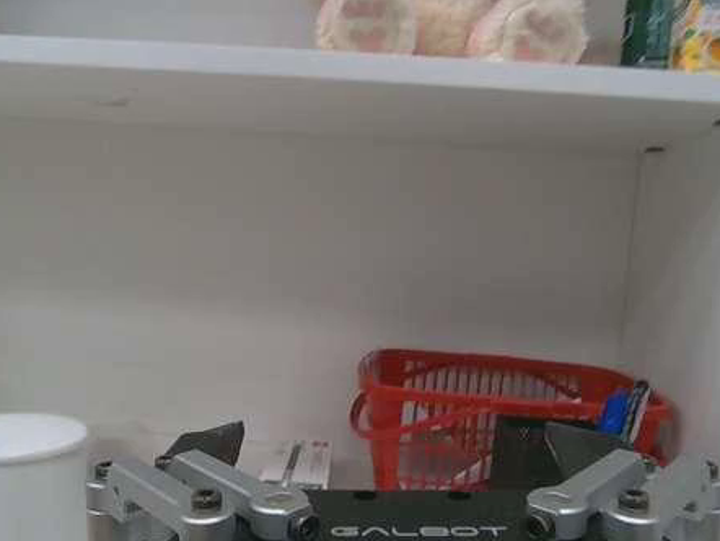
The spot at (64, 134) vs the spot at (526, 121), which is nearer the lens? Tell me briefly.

The spot at (526, 121), it seems.

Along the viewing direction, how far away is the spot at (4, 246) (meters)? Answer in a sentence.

The spot at (4, 246) sits about 0.691 meters away.

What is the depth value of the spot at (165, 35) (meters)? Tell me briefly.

About 0.663 meters.

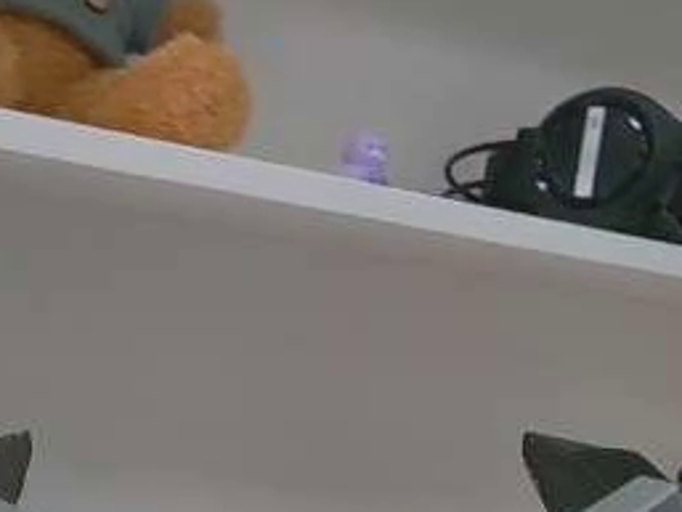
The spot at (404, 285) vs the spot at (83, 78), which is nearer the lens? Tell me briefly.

The spot at (83, 78), it seems.

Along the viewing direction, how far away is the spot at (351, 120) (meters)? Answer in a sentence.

The spot at (351, 120) sits about 0.798 meters away.

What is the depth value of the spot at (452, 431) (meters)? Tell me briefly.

About 0.842 meters.

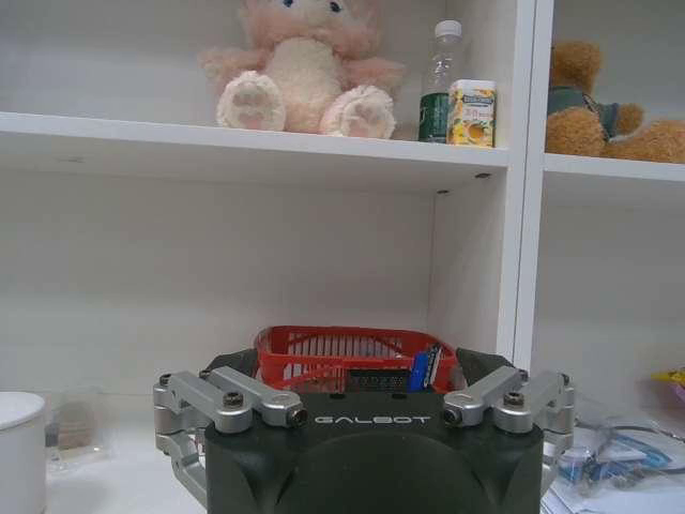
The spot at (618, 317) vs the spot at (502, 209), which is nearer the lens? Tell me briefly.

The spot at (502, 209), it seems.

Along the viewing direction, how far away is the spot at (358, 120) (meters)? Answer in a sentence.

The spot at (358, 120) sits about 0.430 meters away.

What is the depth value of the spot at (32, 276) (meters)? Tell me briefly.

About 0.612 meters.

